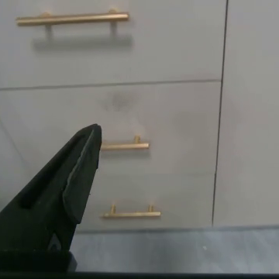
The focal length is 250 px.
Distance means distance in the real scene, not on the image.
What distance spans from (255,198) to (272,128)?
0.253 metres

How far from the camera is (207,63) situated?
40.4cm

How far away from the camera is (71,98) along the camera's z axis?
0.475 m

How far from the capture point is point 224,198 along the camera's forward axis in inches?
25.90

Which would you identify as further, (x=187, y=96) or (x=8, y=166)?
(x=8, y=166)

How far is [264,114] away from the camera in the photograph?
46.7 centimetres

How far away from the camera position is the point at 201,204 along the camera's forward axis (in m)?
0.680

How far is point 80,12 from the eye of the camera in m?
0.373

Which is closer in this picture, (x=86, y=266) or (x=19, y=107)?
(x=19, y=107)

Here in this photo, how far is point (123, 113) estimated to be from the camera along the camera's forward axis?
48.8 cm

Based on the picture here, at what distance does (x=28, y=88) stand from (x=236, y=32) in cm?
35.9

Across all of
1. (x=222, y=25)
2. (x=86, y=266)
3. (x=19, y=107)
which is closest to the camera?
(x=222, y=25)

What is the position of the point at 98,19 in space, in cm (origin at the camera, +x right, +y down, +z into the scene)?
(-5.6, -16.5, 35.9)

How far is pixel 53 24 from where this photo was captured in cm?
37.2

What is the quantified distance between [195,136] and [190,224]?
36.2 centimetres

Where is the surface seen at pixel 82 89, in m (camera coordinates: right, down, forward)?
(-0.097, -0.087, 0.460)

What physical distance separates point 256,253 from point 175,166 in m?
0.374

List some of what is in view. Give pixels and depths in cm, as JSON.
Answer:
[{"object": "drawer fronts", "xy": [88, 116], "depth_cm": 50.0}]
